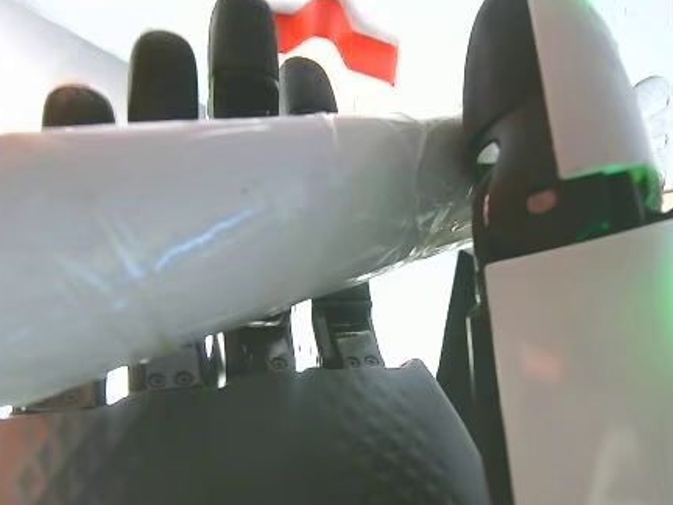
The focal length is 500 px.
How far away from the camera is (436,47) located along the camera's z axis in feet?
0.638

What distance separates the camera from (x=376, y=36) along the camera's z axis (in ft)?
0.632

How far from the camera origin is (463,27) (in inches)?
7.06

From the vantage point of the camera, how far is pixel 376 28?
189 millimetres

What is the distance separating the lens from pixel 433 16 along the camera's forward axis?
0.176 m

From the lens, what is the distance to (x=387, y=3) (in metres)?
0.175
